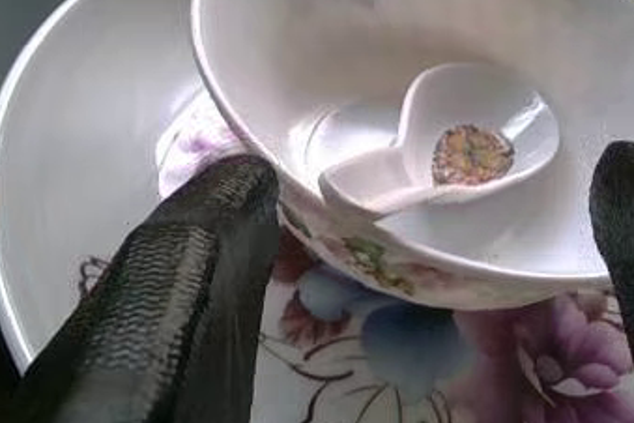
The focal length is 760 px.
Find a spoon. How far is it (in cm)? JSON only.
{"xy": [477, 130], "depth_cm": 22.3}
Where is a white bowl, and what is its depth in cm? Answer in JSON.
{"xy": [328, 2], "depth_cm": 22.1}
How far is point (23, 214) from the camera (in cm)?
15.2
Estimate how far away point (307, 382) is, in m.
0.17
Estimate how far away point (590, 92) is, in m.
0.22
